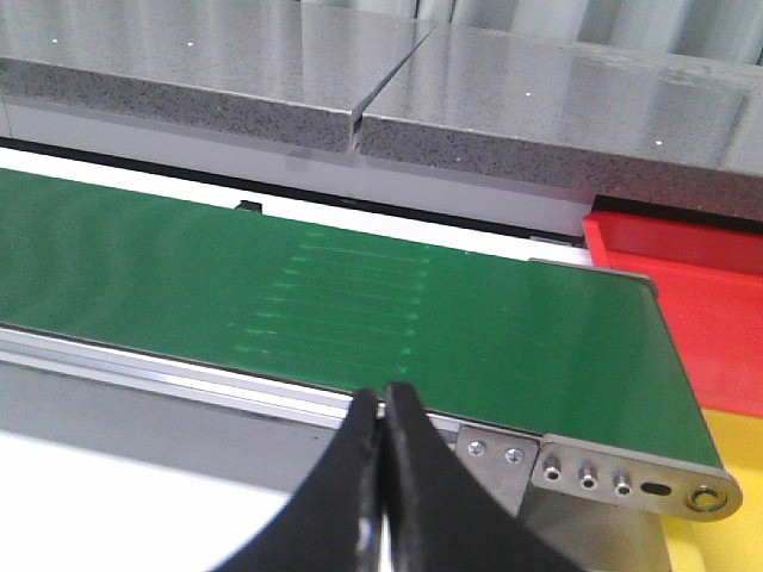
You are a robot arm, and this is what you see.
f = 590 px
* **hand move to the yellow tray at (x=715, y=542):** Right by 6.4 inches, down by 6.1 inches, forward by 5.1 inches
